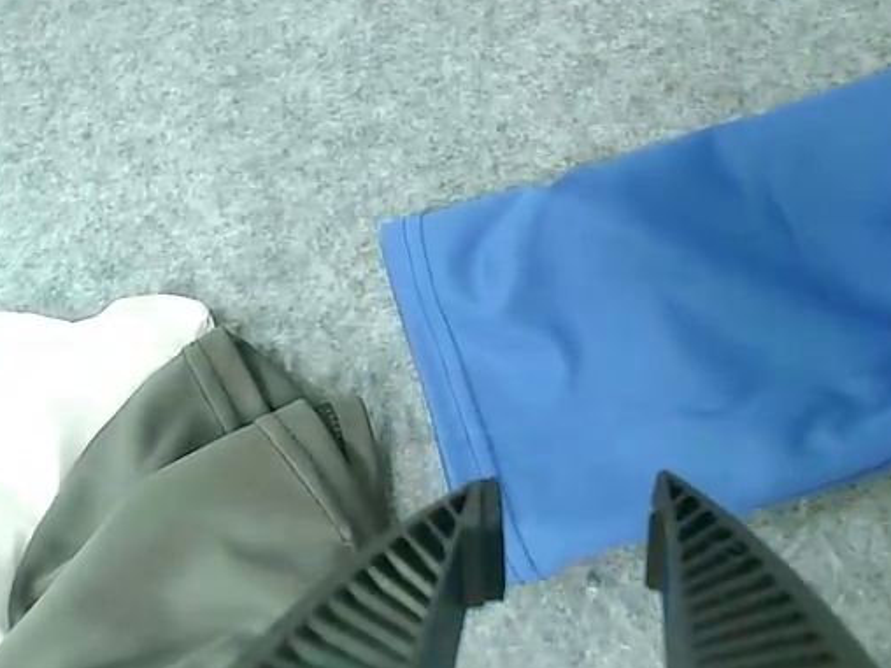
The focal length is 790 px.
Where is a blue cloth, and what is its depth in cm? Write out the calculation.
Location: (767, 307)
Opposite edges: (743, 118), (841, 482)
Apparent size = √((841 - 743)² + (482 - 118)²) = 377 px
True size ≈ 14.6 cm
Depth = focal length × true size / apparent size = 790 × 14.6 / 377 = 30.6 cm
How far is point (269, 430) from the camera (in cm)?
28.4
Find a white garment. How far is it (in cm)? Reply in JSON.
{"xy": [62, 374], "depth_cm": 28.8}
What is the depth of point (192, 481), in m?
0.275
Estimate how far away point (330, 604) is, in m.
0.099
